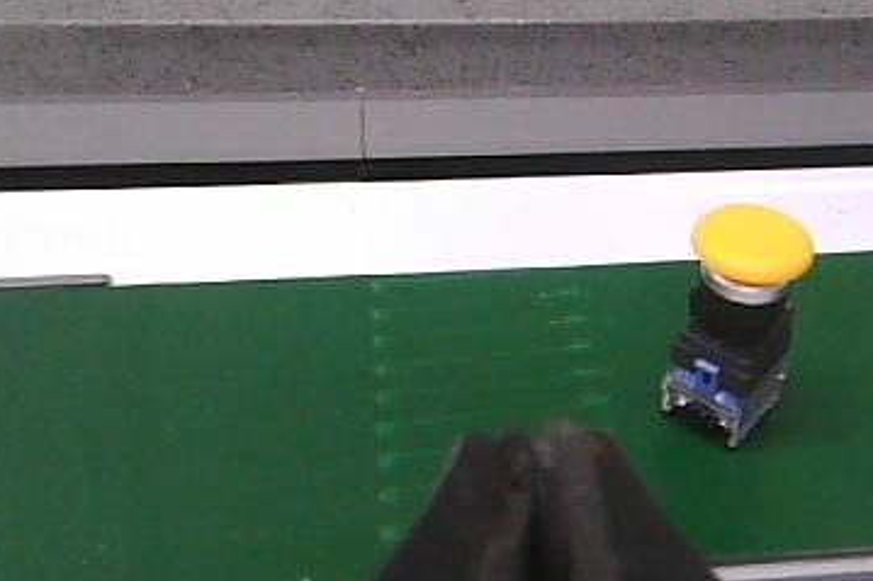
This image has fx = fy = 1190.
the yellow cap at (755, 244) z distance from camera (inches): 14.2
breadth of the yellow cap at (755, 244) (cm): 3.5
